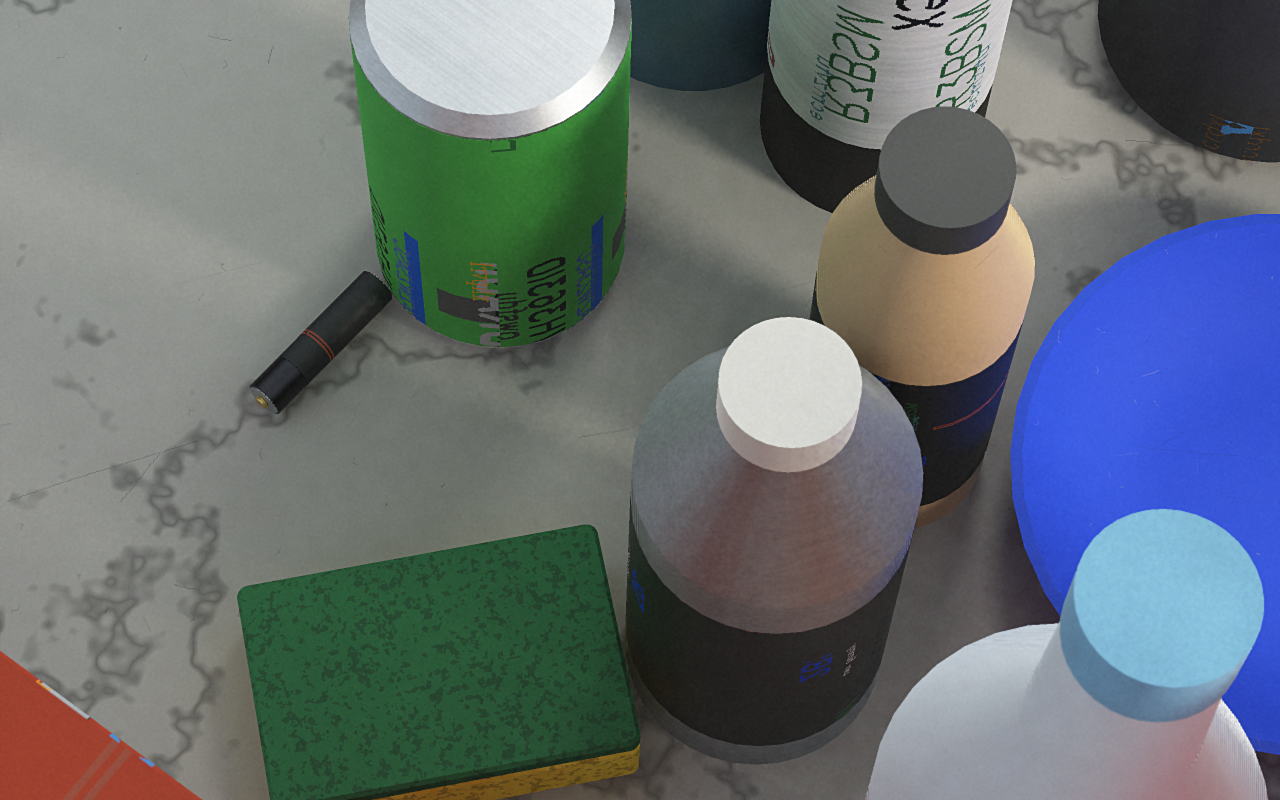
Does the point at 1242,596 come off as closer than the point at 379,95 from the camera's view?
Yes

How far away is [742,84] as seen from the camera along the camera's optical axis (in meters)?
0.903

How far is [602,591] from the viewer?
2.672 feet

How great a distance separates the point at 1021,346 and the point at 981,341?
12.0 centimetres

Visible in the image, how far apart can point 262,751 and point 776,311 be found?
0.184 meters

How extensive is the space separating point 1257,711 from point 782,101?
197 mm

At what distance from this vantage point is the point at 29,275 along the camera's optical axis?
2.872 ft

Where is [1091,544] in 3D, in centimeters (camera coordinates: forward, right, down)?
(52.5, 7.2, 2.3)

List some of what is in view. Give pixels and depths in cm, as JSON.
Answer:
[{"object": "bottle", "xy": [933, 287], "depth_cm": 73.8}]

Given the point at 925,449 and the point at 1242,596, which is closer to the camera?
the point at 1242,596

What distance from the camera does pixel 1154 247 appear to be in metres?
0.853

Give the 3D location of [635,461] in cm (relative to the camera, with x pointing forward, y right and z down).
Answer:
(73.5, -0.1, 1.4)

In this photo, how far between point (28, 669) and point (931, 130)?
272 mm

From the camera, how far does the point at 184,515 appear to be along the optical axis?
848 millimetres

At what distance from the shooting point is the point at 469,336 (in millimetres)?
860

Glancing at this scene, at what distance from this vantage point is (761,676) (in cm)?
76.3

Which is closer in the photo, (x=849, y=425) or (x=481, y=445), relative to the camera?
(x=849, y=425)

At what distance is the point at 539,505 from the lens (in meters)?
0.851
